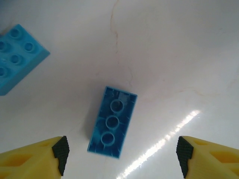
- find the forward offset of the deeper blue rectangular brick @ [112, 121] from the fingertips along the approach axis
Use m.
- 0.044 m.
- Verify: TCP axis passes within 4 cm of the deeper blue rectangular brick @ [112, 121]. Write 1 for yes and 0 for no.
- 1
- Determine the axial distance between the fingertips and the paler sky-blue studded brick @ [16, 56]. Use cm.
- 6.1 cm.
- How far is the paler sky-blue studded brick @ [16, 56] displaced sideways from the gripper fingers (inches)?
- Left by 3.7 in.
